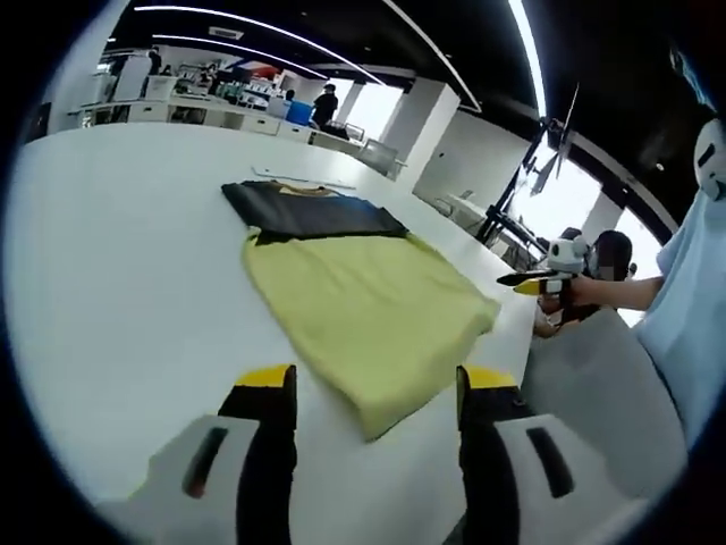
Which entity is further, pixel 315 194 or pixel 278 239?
pixel 315 194

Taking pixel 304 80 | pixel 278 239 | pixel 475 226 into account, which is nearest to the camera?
pixel 278 239

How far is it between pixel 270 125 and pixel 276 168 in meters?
1.92

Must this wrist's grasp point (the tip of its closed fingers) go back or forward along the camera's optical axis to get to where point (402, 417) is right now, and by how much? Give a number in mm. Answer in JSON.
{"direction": "forward", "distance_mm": 31}

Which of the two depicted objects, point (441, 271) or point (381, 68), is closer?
point (441, 271)

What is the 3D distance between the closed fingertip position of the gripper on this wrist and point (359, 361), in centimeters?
6.5

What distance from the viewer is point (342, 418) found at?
137 millimetres

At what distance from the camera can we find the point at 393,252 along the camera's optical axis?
0.39 meters

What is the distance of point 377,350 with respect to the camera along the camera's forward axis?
0.659 feet

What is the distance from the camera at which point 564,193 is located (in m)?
3.23

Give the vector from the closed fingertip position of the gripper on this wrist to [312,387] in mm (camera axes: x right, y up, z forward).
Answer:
(-41, -34, 23)

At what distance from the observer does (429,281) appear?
360 mm

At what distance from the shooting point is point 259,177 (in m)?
0.42

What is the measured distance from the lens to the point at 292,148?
804mm

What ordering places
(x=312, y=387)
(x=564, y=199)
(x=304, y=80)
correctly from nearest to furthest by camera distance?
(x=312, y=387) < (x=564, y=199) < (x=304, y=80)

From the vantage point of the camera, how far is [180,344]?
11.7cm

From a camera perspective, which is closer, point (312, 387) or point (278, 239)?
point (312, 387)

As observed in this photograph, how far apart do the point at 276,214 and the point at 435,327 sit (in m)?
0.25

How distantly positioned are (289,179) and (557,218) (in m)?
4.64

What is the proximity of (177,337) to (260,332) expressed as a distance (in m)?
0.07

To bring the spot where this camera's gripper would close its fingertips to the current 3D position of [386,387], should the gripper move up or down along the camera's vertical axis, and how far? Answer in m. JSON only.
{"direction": "down", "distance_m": 0.044}

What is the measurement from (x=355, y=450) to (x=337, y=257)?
22.3 centimetres

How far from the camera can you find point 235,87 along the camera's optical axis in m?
3.35

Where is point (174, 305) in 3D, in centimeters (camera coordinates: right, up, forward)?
(-15.6, -3.1, 13.5)

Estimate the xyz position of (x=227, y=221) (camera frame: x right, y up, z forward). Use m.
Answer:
(-0.185, 0.056, 0.257)

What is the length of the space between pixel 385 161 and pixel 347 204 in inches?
103.51

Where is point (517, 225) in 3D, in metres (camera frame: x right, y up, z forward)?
(0.638, 0.183, 0.915)
